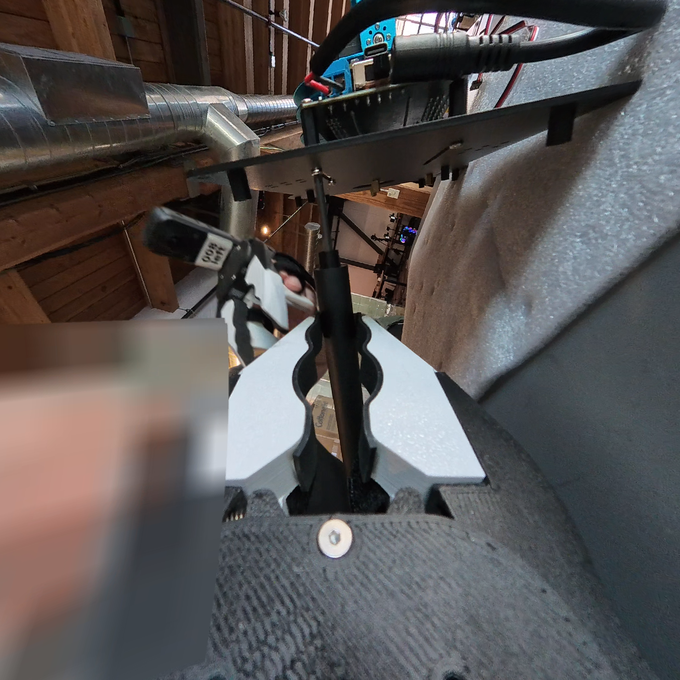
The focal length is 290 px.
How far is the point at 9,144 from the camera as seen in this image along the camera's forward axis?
122.9 cm

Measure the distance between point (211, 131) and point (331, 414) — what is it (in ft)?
8.765

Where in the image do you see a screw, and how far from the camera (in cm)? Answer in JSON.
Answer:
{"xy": [315, 171], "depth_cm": 10.8}

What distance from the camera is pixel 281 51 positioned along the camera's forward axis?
4.154 m

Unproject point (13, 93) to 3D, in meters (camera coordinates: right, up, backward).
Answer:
(-1.436, 1.084, -1.255)

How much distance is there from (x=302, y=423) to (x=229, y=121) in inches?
125.20

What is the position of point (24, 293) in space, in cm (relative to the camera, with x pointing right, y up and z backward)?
(-195.5, 28.8, -176.7)

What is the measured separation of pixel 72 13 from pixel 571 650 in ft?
10.326

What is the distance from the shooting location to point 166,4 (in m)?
2.434

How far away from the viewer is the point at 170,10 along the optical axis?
8.048 feet

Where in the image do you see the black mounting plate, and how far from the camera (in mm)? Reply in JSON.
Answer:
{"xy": [405, 154], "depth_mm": 106}

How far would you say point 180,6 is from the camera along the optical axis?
242.4 cm

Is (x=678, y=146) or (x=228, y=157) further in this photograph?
(x=228, y=157)

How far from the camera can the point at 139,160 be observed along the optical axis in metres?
2.181

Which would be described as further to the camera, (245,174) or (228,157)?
(228,157)

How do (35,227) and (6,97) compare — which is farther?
(35,227)

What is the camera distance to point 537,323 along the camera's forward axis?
0.088 metres

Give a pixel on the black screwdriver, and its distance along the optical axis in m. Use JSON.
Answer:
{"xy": [336, 312], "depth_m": 0.130}

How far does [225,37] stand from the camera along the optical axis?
3.278 meters

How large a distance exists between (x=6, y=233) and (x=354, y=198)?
2.881m
